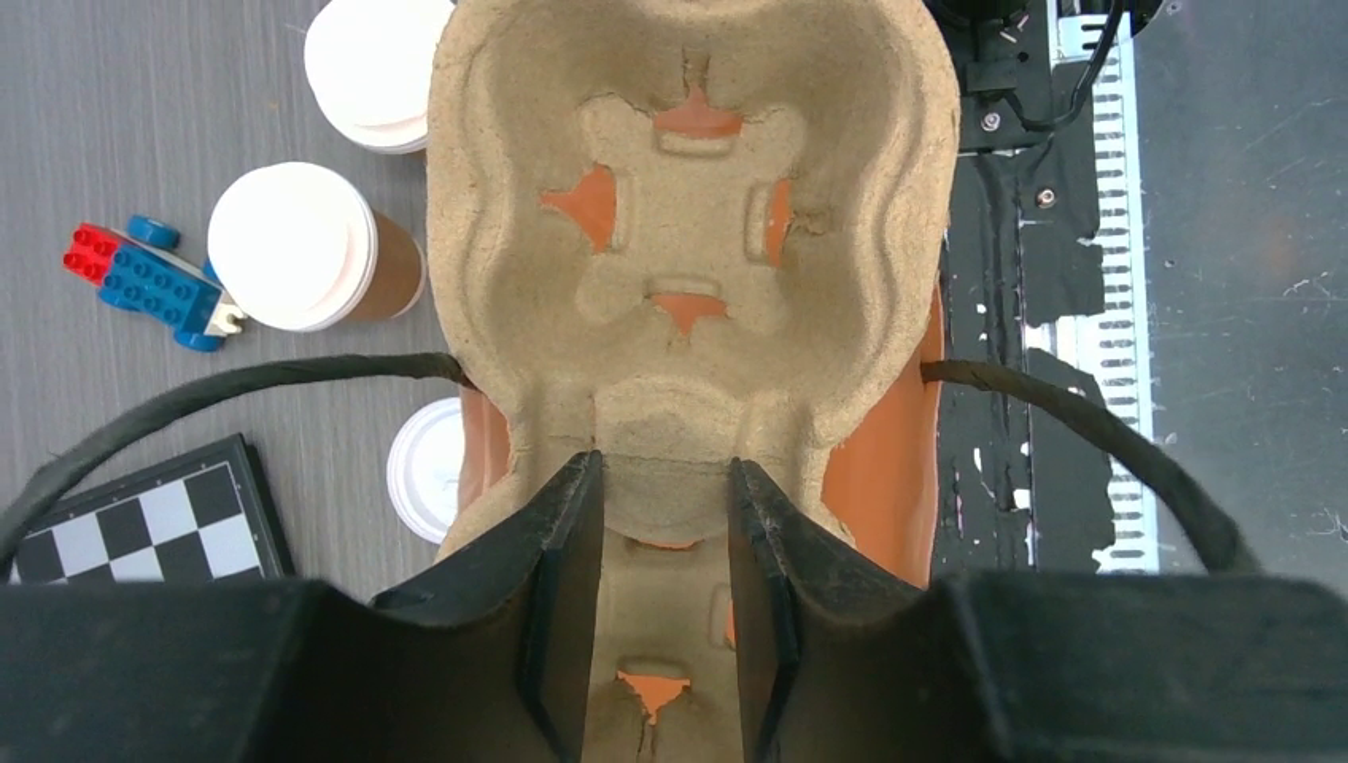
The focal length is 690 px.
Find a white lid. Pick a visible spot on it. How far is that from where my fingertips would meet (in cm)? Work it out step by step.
Where the fingertips would meet: at (662, 468), depth ≈ 14.9 cm
White lid: at (293, 239), depth ≈ 35.6 cm
Ahead = object depth - fingertip depth = 35.6 - 14.9 = 20.7 cm
Right of the fingertips ≈ -19.6 cm
Down from the fingertips ≈ -9.4 cm
Straight-line distance = sqrt(ahead^2 + right^2 + down^2) = sqrt(20.7^2 + (-19.6)^2 + (-9.4)^2) = 30.0 cm
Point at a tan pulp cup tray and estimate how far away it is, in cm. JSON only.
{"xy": [690, 154], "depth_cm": 16.9}
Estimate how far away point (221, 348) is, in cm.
47.1
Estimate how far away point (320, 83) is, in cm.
35.5
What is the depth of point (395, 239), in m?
0.406
